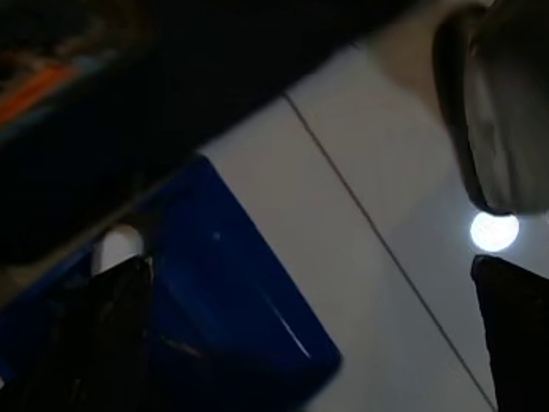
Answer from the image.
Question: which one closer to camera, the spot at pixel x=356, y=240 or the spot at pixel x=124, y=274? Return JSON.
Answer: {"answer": "spot at pixel x=124, y=274"}

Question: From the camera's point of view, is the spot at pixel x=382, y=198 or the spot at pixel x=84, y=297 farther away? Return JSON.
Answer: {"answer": "spot at pixel x=382, y=198"}

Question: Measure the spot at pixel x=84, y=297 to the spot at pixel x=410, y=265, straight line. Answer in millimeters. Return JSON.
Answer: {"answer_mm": 589}

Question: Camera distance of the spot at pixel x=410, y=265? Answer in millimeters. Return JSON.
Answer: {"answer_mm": 654}

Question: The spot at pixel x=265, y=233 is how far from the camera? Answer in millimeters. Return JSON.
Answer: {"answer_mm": 671}

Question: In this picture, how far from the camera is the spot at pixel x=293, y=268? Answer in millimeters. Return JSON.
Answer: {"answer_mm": 680}

